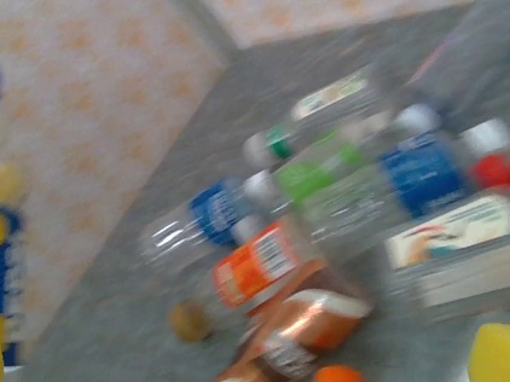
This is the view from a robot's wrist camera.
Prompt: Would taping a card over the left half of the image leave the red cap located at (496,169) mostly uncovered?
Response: Yes

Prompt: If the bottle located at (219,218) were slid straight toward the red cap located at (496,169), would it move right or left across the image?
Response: Right

